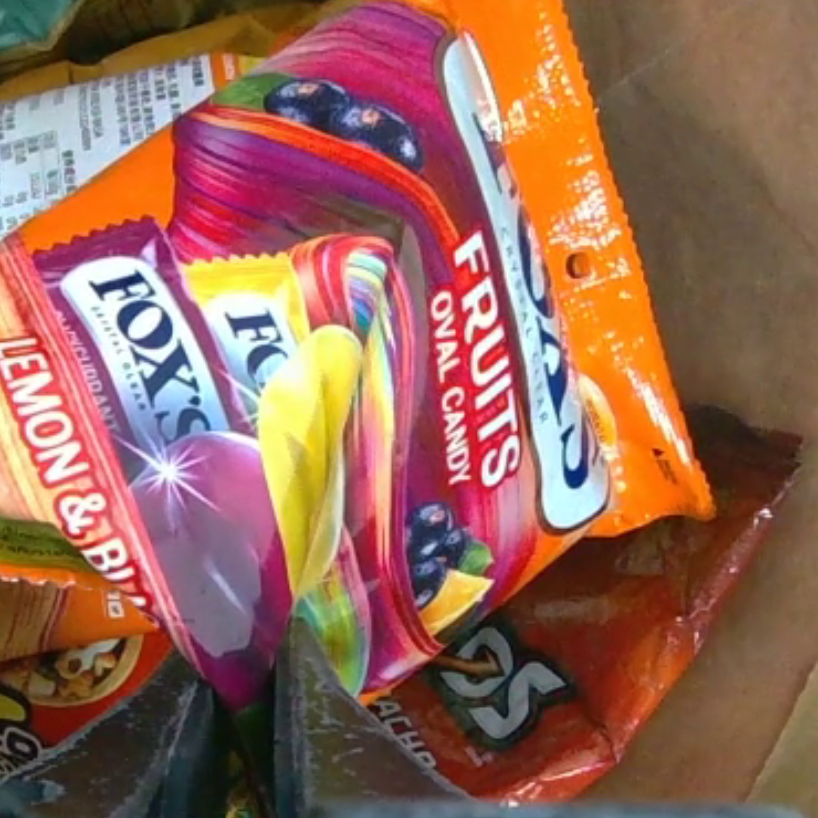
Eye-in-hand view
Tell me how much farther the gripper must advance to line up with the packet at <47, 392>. 0.3in.
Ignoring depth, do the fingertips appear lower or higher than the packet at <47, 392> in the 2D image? Lower.
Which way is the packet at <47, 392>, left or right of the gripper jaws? Left.
